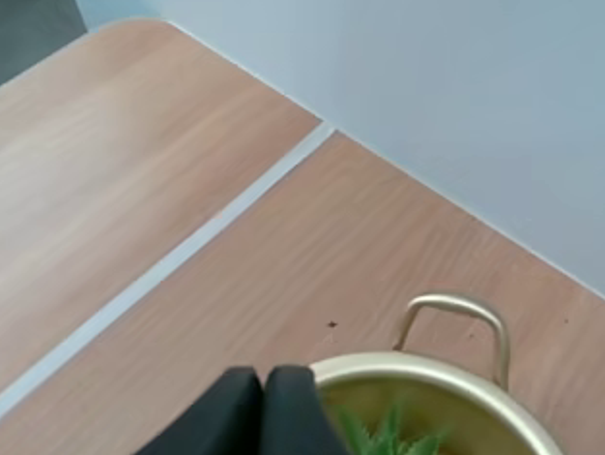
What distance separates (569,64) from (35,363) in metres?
0.34

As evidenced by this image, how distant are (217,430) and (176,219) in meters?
0.43

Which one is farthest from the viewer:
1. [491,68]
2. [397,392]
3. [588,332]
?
[588,332]

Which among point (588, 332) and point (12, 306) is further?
point (12, 306)

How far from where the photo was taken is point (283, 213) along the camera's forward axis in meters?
0.51

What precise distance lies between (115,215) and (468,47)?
0.865 feet

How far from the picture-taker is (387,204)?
0.51 m

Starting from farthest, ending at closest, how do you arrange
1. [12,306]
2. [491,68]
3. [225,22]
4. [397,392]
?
1. [225,22]
2. [12,306]
3. [491,68]
4. [397,392]

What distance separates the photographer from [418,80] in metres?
0.45

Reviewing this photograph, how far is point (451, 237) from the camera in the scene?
19.15 inches

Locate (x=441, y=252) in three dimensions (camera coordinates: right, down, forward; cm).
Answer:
(9.0, 1.6, 47.9)

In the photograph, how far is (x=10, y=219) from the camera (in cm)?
52.3

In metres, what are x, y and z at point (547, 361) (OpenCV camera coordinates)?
(0.142, 0.077, 0.428)

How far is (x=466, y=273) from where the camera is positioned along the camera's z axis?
1.538 feet

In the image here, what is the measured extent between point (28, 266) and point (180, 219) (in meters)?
0.10

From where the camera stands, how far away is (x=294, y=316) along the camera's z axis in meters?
0.46

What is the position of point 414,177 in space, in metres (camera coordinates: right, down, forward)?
(0.078, -0.035, 0.518)

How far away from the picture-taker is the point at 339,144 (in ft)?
1.78

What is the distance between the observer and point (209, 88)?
0.59 m

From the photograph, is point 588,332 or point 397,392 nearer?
point 397,392

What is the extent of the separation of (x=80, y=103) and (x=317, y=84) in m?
0.19

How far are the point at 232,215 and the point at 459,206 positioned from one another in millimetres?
152

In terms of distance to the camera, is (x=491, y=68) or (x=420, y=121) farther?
(x=420, y=121)
